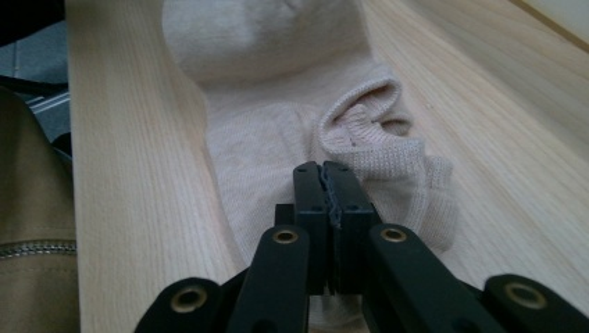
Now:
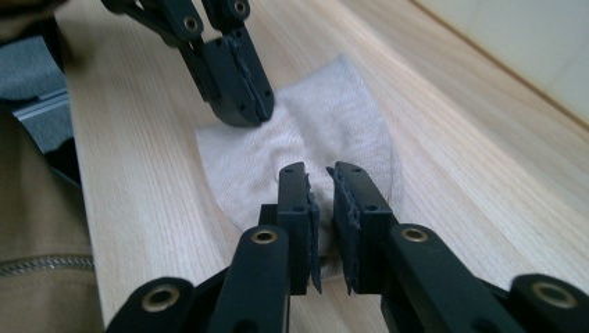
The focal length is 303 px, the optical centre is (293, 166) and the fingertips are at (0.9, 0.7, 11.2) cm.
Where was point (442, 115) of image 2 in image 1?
[489, 102]
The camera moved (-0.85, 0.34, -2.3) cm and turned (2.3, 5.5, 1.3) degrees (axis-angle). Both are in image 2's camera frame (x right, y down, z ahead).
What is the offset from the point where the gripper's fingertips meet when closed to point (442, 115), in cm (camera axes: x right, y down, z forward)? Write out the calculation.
In image 1: (489, 102)
Lens distortion: small
Corrected for the turn = (489, 102) rotated by (-2.3, -5.5, -1.3) degrees = (448, 114)
Disparity in x = 448 − 442 = 6 px, too small to triangulate
Depth by eye ≈ 15.9 cm
Right of the camera = (x − centre x) × depth ÷ focal length = (442 − 293) × 15.9 ÷ 303 = 7.8 cm
Down from the camera = (y − centre y) × depth ÷ focal length = (115 − 166) × 15.9 ÷ 303 = -2.7 cm
From the fingertips = (right, down, depth) − fingertips = (7.8, -2.7, 15.9) − (0.9, 0.7, 11.2) = (6.9, -3.4, 4.7) cm
Between the fingers? no
